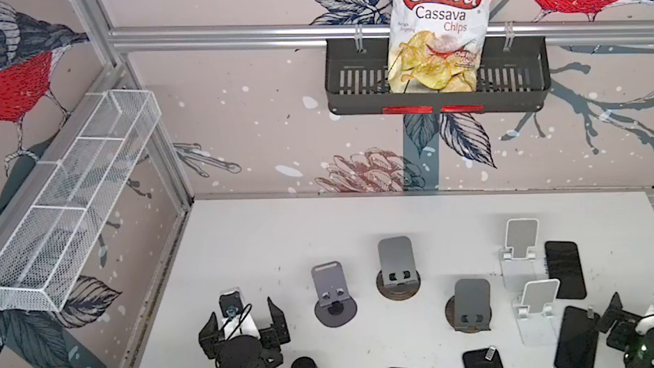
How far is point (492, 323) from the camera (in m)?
1.006
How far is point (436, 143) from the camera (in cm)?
118.5
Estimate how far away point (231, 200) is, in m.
1.264
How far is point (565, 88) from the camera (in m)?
1.074
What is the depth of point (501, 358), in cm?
95.1
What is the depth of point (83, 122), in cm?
85.3
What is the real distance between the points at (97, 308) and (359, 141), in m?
0.630
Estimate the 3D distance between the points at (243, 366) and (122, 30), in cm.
68.2
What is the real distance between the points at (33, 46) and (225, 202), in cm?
52.8
